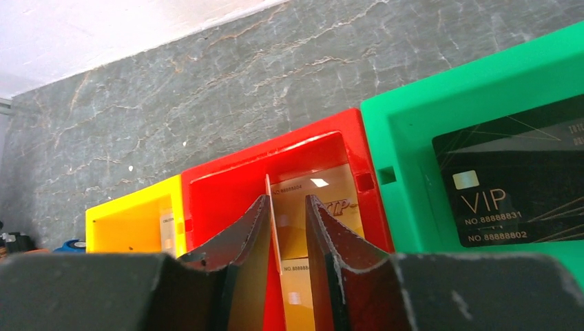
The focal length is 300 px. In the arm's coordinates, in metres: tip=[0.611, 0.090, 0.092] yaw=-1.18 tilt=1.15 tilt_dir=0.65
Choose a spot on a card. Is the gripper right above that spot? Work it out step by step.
Card: at (512, 158)
Where the gripper would land: (341, 208)
Offset right in the picture: about 0.101 m
Offset up in the picture: about 0.021 m
Picture right, in the arm's axes = (cos(yaw), sin(yaw)) = (cos(-1.18), sin(-1.18)) = (0.381, -0.925)
Picture up, in the arm's axes = (-sin(yaw), cos(yaw)) = (0.925, 0.381)
Move = offset right * picture right + offset up * picture up = 0.101 * (0.381, -0.925) + 0.021 * (0.925, 0.381) = (0.058, -0.085) m
Goal = tip + move = (0.611, 0.090) + (0.058, -0.085) = (0.669, 0.005) m
Length of the move = sqrt(0.058^2 + (-0.085)^2) = 0.103 m
Lined up (within 0.02 m)? 0.103 >= 0.02, so no
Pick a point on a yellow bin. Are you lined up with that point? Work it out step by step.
Yellow bin: at (134, 224)
Where the gripper would land: (341, 208)
Offset right in the picture: about -0.174 m
Offset up in the picture: about -0.012 m
Picture right, in the arm's axes = (cos(yaw), sin(yaw)) = (cos(-1.18), sin(-1.18)) = (0.381, -0.925)
Picture up, in the arm's axes = (-sin(yaw), cos(yaw)) = (0.925, 0.381)
Move = offset right * picture right + offset up * picture up = -0.174 * (0.381, -0.925) + (-0.012) * (0.925, 0.381) = (-0.077, 0.156) m
Goal = tip + move = (0.611, 0.090) + (-0.077, 0.156) = (0.534, 0.246) m
Length of the move = sqrt((-0.077)^2 + 0.156^2) = 0.174 m
Lined up (within 0.02 m)? 0.174 >= 0.02, so no
